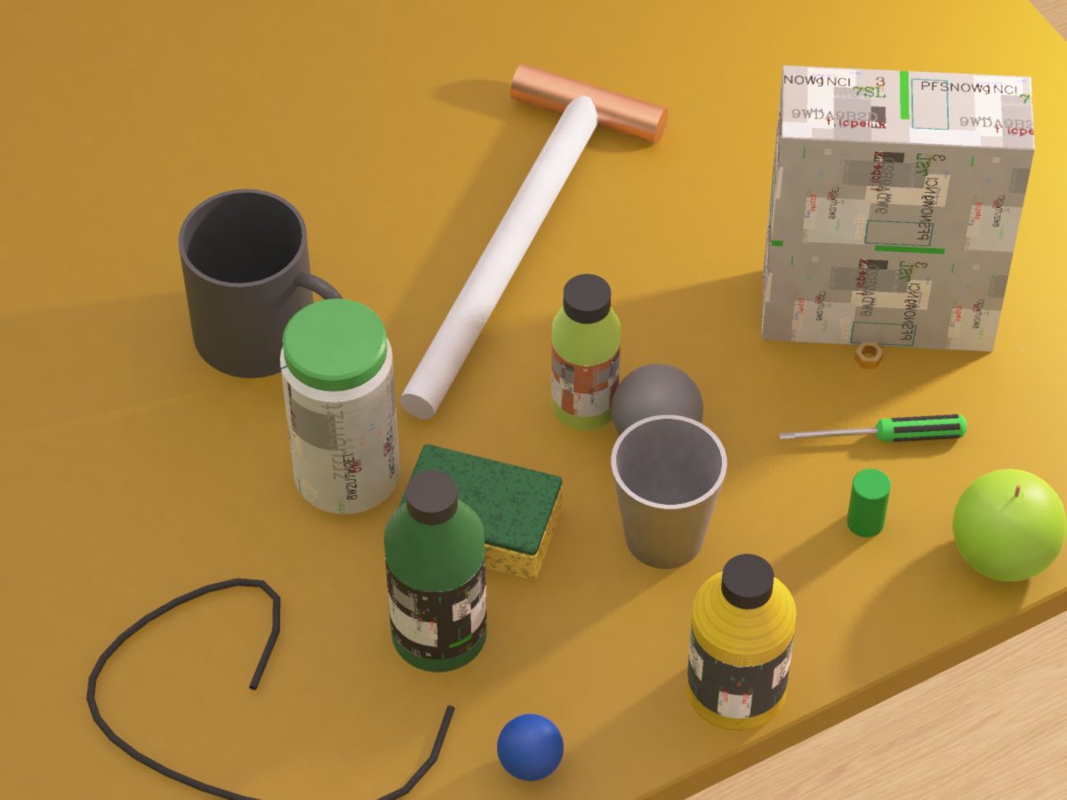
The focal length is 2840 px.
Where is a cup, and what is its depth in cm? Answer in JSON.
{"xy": [667, 476], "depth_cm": 179.4}
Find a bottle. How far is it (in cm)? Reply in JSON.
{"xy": [585, 354], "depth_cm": 178.8}
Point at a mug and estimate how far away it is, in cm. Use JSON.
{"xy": [242, 254], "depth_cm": 190.0}
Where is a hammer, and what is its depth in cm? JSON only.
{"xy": [525, 215], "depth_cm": 193.1}
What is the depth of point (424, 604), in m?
1.68
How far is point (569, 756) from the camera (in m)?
1.71
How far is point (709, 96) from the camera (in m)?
2.03
